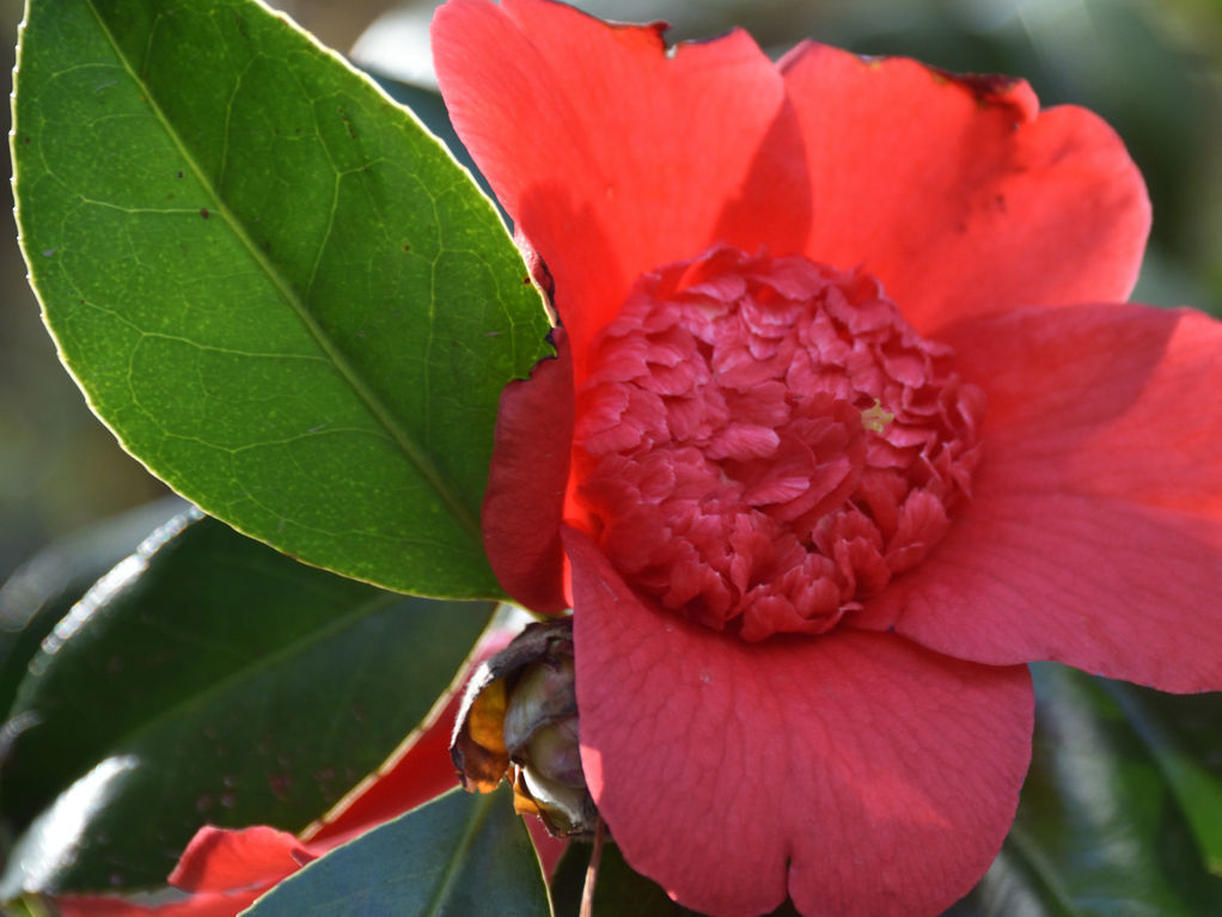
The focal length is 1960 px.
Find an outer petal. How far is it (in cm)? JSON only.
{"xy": [790, 757], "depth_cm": 18.7}
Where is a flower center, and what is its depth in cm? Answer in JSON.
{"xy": [770, 441], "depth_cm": 20.5}
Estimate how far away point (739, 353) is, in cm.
21.1
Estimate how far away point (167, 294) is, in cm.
19.5
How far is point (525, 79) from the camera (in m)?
0.203
